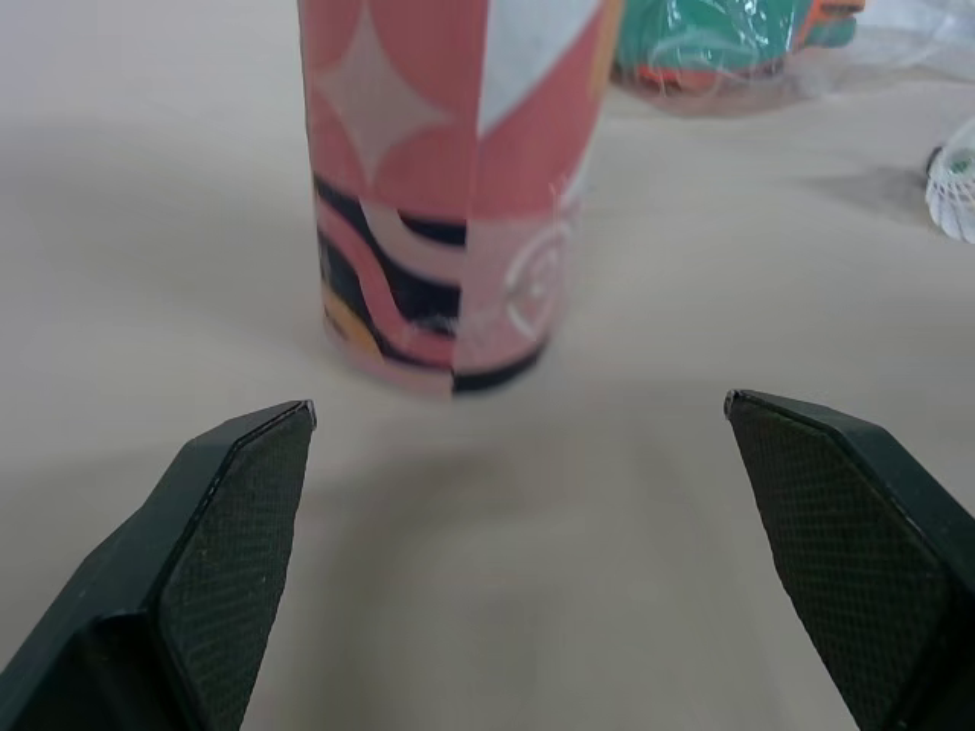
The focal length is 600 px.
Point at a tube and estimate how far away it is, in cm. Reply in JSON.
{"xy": [450, 183], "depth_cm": 11.8}
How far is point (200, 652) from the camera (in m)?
0.061
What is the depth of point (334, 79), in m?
0.114
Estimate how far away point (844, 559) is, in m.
0.072
